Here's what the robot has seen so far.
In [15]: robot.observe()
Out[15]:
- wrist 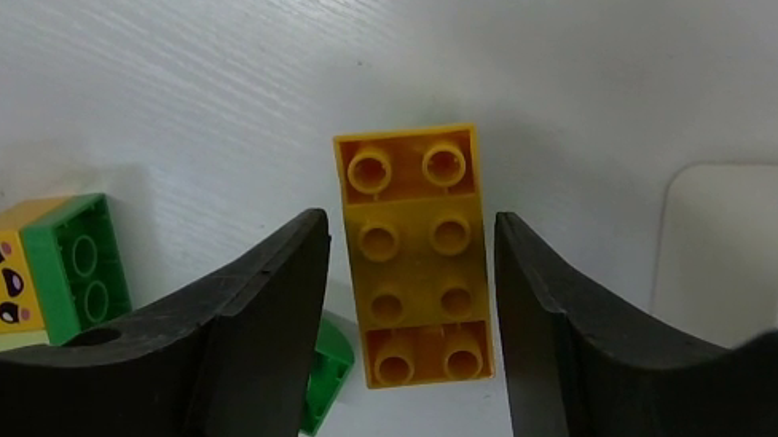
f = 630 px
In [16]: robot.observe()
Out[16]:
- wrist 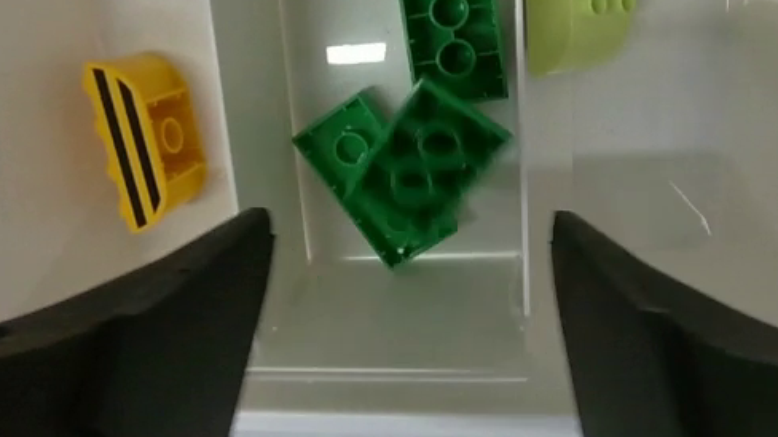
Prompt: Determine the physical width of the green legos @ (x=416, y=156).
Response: The width across the green legos @ (x=416, y=156) works out to 3.5 cm.

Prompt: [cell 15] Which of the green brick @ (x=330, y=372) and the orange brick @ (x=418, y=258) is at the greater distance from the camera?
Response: As for the green brick @ (x=330, y=372) and the orange brick @ (x=418, y=258), the farther away is the green brick.

